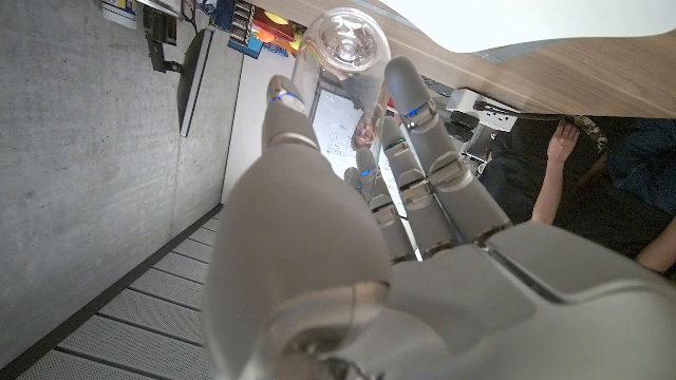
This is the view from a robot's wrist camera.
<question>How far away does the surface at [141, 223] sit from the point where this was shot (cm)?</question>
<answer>Depth: 154.1 centimetres.</answer>
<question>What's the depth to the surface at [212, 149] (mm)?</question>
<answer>Approximately 2140 millimetres.</answer>
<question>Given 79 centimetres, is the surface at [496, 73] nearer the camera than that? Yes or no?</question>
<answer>Yes</answer>
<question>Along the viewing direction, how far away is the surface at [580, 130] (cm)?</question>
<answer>Approximately 104.5 centimetres.</answer>
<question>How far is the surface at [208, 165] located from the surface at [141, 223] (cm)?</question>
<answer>Around 75.2 centimetres, point to point.</answer>
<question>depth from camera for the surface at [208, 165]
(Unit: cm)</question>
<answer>I'd estimate 214.2 centimetres.</answer>
